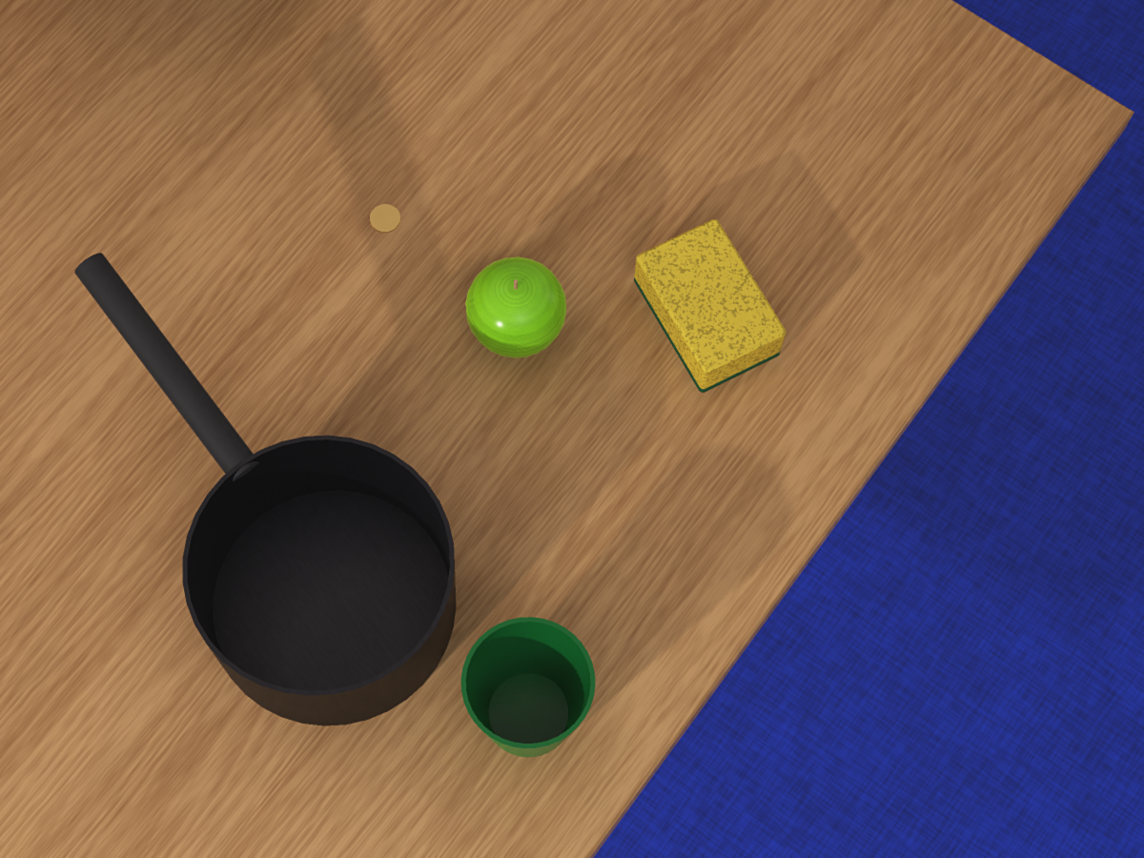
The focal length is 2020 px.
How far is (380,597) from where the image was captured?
1.349 meters

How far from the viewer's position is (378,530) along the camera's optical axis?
1366mm

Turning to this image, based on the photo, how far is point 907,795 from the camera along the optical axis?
6.842ft

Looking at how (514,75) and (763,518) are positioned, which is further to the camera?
(514,75)

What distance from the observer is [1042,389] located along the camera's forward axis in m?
2.251

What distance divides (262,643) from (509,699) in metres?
0.168

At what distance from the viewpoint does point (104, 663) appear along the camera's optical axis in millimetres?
1334

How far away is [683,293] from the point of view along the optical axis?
1394mm

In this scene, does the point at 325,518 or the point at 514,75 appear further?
the point at 514,75

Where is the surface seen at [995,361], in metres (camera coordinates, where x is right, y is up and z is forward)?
(0.474, 0.075, 2.262)

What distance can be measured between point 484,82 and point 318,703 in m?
0.500

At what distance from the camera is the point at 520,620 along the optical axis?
4.137 feet

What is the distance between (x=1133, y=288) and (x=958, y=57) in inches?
34.18

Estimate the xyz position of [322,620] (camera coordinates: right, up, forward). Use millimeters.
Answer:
(-166, -127, 1343)

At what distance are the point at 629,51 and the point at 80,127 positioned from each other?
16.06 inches

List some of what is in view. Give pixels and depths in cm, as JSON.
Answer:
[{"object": "coin", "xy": [384, 218], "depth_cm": 145.3}, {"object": "pot", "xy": [303, 552], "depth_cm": 136.0}]

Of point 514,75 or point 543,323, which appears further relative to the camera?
point 514,75

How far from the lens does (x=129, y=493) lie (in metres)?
1.377
